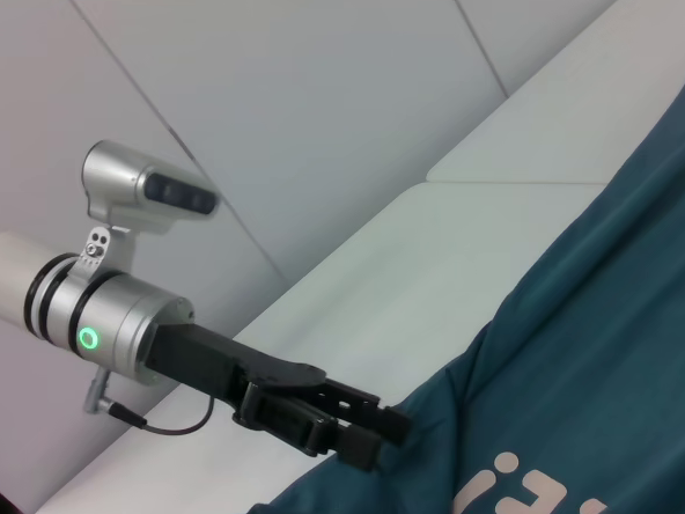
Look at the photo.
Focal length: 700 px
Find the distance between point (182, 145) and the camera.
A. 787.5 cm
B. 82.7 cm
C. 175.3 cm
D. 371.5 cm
B
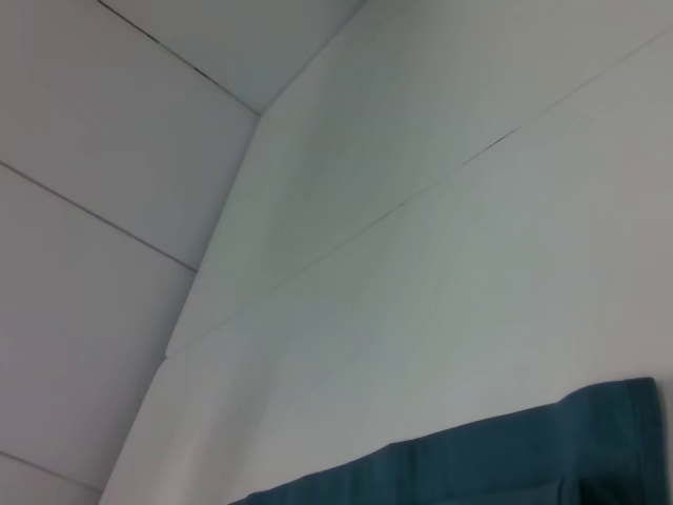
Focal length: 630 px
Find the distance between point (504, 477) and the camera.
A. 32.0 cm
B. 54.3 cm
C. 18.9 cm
A
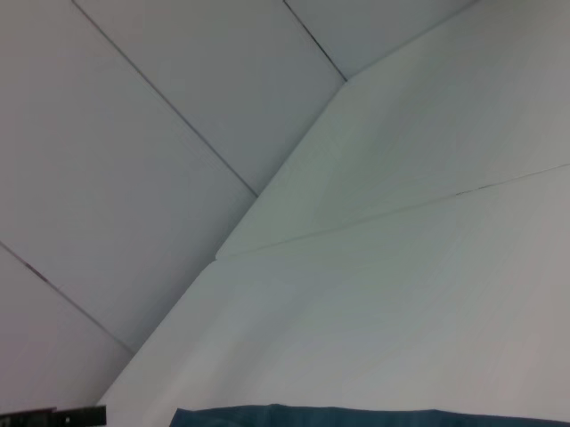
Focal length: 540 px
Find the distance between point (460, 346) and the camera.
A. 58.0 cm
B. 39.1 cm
B
